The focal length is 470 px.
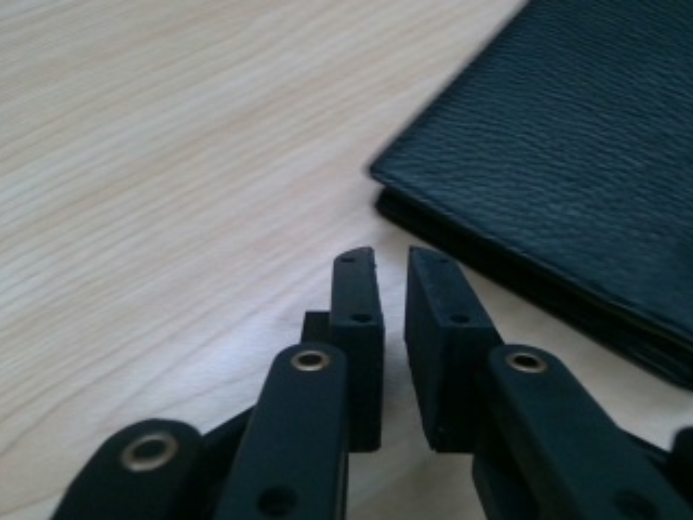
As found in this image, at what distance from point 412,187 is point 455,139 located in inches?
0.81

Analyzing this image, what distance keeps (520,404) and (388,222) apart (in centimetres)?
8.1

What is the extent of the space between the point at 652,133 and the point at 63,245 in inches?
6.85

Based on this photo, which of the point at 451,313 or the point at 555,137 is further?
the point at 555,137

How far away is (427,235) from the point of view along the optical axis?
129 millimetres

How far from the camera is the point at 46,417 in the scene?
117 millimetres

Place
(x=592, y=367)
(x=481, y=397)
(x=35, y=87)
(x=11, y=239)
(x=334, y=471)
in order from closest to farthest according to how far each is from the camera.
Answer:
(x=334, y=471)
(x=481, y=397)
(x=592, y=367)
(x=11, y=239)
(x=35, y=87)

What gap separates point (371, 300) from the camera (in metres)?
0.082

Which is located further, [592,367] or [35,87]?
[35,87]

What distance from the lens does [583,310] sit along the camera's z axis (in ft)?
0.370

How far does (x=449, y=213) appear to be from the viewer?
120 mm

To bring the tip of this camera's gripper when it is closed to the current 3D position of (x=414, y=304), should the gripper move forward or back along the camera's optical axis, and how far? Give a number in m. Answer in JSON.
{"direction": "back", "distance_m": 0.022}

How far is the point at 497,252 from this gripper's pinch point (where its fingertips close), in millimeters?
33

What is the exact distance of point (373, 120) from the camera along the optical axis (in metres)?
0.158

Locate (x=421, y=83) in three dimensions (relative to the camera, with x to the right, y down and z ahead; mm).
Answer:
(26, -62, 164)

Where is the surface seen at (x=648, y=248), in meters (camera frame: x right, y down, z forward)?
(0.071, -0.003, 0.109)

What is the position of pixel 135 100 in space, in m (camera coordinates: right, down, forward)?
(-0.080, -0.061, 0.178)

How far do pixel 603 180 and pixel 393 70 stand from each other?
0.085 metres

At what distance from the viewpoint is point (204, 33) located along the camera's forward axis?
0.643 feet

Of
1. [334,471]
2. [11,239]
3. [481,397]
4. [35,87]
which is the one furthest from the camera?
[35,87]

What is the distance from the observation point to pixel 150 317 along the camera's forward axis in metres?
0.129

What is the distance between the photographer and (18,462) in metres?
0.112

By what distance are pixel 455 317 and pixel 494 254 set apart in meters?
0.052

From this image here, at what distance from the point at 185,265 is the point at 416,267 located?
0.075 m

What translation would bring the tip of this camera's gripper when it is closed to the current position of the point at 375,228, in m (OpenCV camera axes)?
(-0.001, -0.017, 0.022)

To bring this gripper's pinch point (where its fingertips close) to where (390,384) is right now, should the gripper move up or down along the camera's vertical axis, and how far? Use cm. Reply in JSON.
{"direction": "down", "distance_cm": 1.8}

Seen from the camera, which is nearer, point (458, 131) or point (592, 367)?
point (592, 367)
